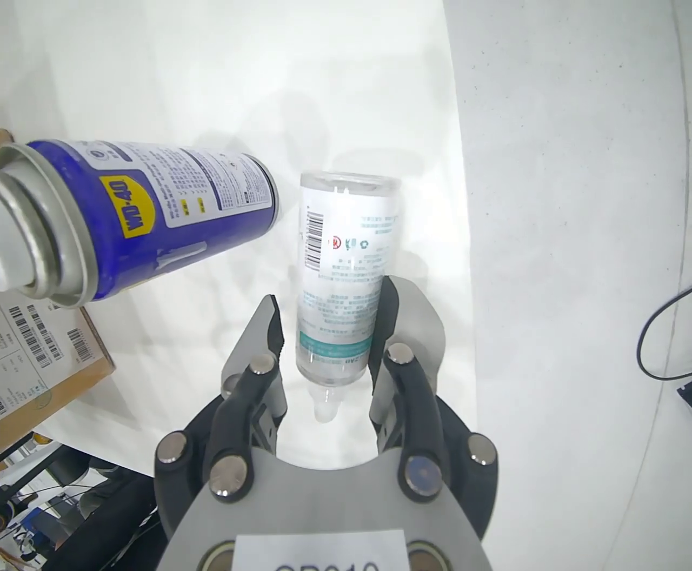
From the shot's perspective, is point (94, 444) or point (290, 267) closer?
point (290, 267)

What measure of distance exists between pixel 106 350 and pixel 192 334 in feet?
0.407

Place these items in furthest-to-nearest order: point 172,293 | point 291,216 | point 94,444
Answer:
1. point 94,444
2. point 172,293
3. point 291,216

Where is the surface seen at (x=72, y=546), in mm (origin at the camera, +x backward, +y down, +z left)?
(-583, 682, 683)

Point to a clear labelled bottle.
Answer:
(340,281)

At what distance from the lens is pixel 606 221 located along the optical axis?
53.3 cm

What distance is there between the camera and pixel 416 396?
0.074 m

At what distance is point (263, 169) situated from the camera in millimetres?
136

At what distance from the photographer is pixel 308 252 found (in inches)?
3.66

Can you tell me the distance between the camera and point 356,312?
0.100 metres

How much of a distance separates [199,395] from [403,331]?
0.230 meters

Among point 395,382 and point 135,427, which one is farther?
point 135,427

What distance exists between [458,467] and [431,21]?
151 millimetres

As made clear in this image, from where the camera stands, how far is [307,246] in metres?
0.092

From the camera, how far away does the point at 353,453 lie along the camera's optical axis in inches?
8.16

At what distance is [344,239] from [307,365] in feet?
0.189

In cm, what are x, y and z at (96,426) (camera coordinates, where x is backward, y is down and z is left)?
(-37.0, 21.2, 35.5)

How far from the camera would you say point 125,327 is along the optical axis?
0.763 feet
